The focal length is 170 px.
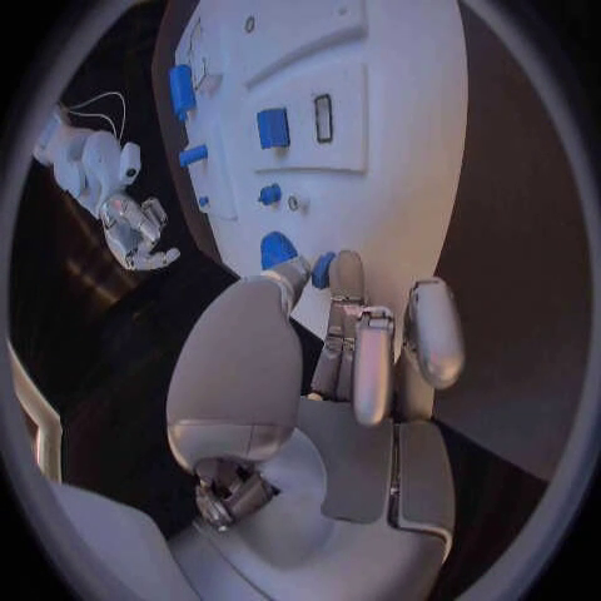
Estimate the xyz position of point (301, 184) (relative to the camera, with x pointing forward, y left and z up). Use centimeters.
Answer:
(14.2, 0.2, 8.3)

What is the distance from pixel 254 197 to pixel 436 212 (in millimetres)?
195

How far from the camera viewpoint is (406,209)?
96 millimetres

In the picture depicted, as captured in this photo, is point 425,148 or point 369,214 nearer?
point 425,148

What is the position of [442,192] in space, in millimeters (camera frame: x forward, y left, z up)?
(75, -84, 52)

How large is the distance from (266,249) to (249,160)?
0.285ft

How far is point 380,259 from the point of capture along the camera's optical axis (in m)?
0.131

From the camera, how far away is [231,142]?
0.557ft

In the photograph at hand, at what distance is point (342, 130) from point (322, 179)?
0.122 ft

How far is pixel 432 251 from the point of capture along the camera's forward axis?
98 mm

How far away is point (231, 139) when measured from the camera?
0.168 meters

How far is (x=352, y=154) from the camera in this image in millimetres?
96

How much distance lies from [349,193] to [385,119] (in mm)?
50

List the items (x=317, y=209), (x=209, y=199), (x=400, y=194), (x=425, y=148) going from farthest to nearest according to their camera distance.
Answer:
1. (x=209, y=199)
2. (x=317, y=209)
3. (x=400, y=194)
4. (x=425, y=148)

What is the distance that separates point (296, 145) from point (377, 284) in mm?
118

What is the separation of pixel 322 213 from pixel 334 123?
64 millimetres

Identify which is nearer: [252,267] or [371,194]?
[371,194]

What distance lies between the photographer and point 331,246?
0.522 ft

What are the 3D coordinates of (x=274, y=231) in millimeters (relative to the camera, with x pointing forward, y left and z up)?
(209, 36, 69)

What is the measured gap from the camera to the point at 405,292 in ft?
0.425

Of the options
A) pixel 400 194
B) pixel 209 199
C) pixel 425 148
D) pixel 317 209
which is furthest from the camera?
pixel 209 199

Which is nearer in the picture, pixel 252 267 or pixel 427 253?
pixel 427 253

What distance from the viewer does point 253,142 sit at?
0.478 ft
